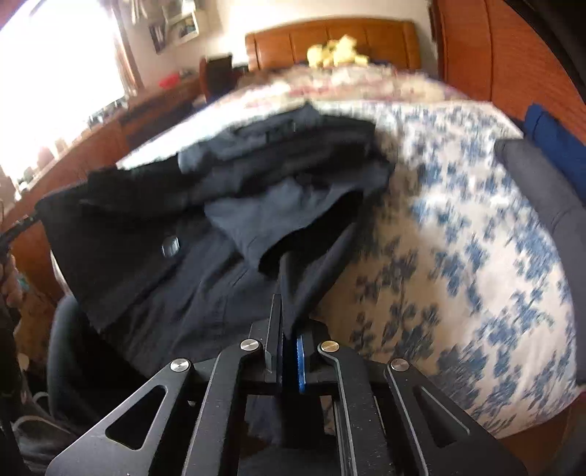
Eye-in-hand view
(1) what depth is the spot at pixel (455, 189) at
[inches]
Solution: The spot at pixel (455, 189) sits about 10.1 in away.
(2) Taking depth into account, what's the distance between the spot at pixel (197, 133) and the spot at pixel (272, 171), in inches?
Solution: roughly 25.0 in
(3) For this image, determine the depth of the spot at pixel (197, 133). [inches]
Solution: Roughly 27.8 in from the viewpoint.
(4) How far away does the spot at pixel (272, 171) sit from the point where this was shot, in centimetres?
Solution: Maybe 25.1 cm.
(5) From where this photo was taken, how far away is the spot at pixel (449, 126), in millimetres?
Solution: Its depth is about 389 mm.
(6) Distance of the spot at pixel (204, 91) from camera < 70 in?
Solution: yes
